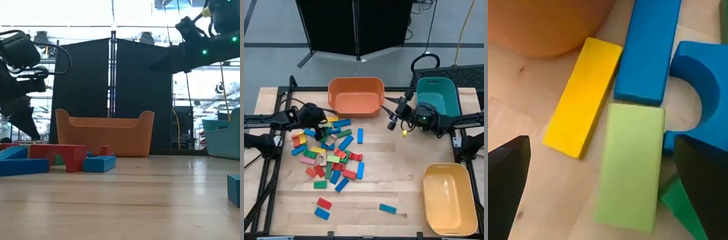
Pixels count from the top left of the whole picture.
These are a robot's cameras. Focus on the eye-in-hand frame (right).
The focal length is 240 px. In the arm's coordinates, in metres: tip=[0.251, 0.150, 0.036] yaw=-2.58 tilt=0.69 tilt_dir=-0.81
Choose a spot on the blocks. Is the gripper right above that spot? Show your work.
Blocks: pixel (581, 95)
Where the gripper would land: (604, 154)
Gap right in the picture ≈ -0.014 m
Gap up in the picture ≈ 0.038 m
Picture right, in the arm's axes = (cos(yaw), sin(yaw)) = (cos(-2.58), sin(-2.58)) = (-0.846, -0.533)
Picture up, in the arm's axes = (-sin(yaw), cos(yaw)) = (0.533, -0.846)
Move = gap right · picture right + gap up · picture up = -0.014 · (-0.846, -0.533) + 0.038 · (0.533, -0.846) = (0.032, -0.025) m
Goal = tip + move = (0.251, 0.150) + (0.032, -0.025) = (0.283, 0.125) m
Length of the move = √(0.032² + (-0.025)²) = 0.041 m
Lined up (within 0.02 m)? 0.041 ≥ 0.02, so no
